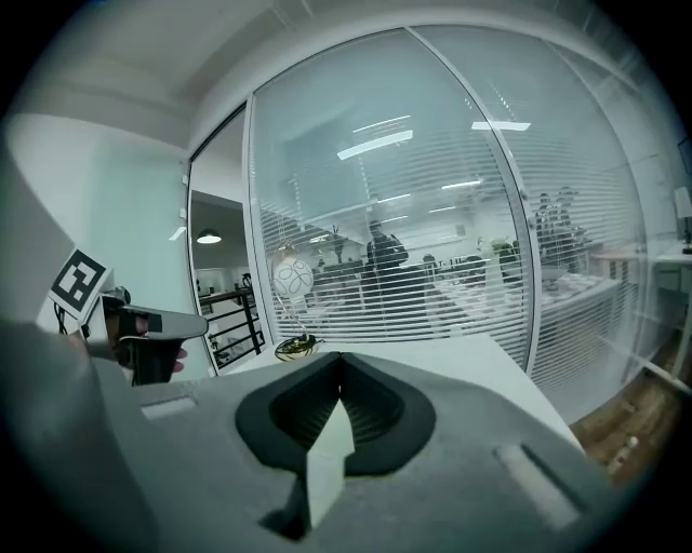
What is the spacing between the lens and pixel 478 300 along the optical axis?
42.7 centimetres

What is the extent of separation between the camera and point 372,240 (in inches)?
21.01

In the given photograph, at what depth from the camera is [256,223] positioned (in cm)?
69.2

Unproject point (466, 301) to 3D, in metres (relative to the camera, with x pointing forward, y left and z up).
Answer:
(0.441, -0.381, -0.086)

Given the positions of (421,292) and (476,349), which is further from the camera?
(421,292)

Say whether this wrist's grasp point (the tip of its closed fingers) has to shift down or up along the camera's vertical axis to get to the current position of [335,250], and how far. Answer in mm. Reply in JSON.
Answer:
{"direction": "up", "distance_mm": 141}

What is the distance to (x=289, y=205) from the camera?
2.076ft

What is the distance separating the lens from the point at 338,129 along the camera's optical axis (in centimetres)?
52.4

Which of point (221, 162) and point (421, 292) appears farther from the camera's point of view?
point (221, 162)

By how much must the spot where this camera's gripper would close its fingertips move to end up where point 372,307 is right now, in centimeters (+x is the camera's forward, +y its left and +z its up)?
(44.2, -10.1, -6.0)

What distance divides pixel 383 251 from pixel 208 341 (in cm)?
154.9

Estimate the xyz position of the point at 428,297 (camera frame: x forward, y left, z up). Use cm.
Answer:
(48.3, -26.5, -7.3)

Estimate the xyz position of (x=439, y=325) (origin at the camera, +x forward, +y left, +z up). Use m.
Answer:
(0.471, -0.304, -0.165)

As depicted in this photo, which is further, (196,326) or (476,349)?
(476,349)

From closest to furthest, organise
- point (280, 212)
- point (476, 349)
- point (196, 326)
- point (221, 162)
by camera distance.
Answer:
point (196, 326)
point (476, 349)
point (280, 212)
point (221, 162)

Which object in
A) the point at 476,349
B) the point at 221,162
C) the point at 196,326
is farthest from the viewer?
the point at 221,162

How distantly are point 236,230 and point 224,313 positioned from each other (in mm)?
1579

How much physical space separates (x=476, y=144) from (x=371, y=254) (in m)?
0.534

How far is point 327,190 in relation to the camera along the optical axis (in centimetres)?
57.0

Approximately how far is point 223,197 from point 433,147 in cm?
203.0

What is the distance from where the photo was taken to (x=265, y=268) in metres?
0.697

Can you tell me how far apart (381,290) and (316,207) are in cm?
38.7

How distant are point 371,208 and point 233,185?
1.945 meters

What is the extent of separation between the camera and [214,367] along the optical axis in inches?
42.46

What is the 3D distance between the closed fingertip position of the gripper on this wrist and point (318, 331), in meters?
0.559

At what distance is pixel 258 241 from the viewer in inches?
27.27

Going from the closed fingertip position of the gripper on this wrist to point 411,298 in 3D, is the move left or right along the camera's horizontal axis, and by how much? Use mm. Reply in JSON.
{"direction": "right", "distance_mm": 221}
